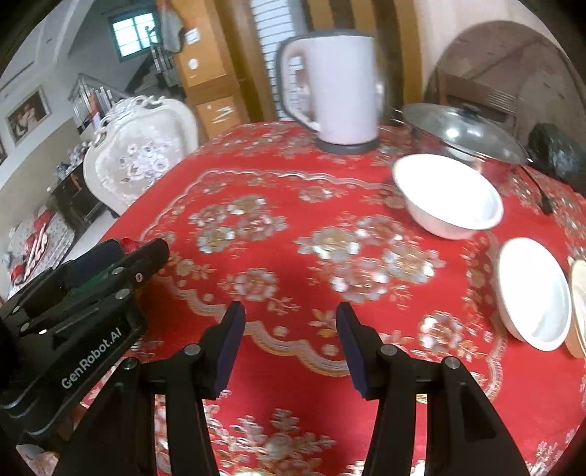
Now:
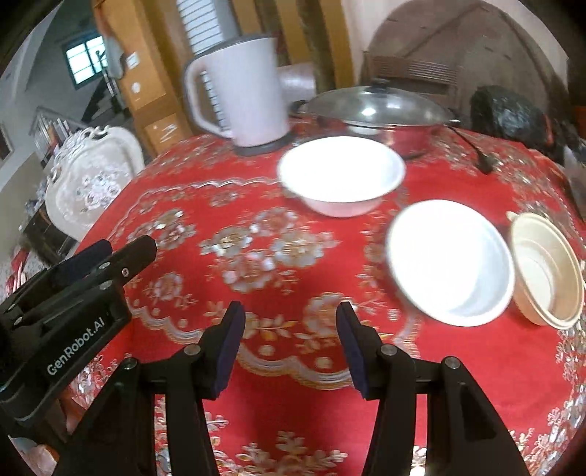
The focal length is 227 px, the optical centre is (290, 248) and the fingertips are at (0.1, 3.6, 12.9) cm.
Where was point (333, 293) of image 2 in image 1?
[443, 312]
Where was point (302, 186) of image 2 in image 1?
[423, 201]
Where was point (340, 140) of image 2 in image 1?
[445, 162]
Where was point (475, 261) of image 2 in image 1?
[543, 297]
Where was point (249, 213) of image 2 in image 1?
[350, 216]
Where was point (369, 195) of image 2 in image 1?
[483, 224]
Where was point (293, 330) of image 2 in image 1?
[410, 347]
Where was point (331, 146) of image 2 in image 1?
[439, 166]
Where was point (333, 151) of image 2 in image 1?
[441, 171]
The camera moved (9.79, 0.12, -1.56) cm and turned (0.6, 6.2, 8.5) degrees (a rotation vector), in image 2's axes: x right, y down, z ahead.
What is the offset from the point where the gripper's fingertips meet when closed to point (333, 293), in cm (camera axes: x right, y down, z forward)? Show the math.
In image 1: (443, 312)
Lens distortion: too large to triangulate
Depth by eye ~ 21.0 cm
Right of the camera = (x - centre x) * depth / focal length = (333 - 290) * 21.0 / 227 = 4.0 cm
Down from the camera = (y - centre y) * depth / focal length = (293 - 248) * 21.0 / 227 = 4.2 cm
Offset = (right, down, depth) - fingertips = (4.0, 4.2, 21.0) - (0.1, 3.6, 12.9) = (3.9, 0.6, 8.1) cm
Between the fingers? no
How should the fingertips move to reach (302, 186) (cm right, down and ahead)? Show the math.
In image 1: (423, 201)
Lens distortion: too large to triangulate
Depth by eye ~ 27.4 cm
Right of the camera ~ 1.5 cm
Down from the camera ~ -7.7 cm
Offset = (right, down, depth) - fingertips = (1.5, -7.7, 27.4) - (0.1, 3.6, 12.9) = (1.4, -11.3, 14.5) cm
Between the fingers? no
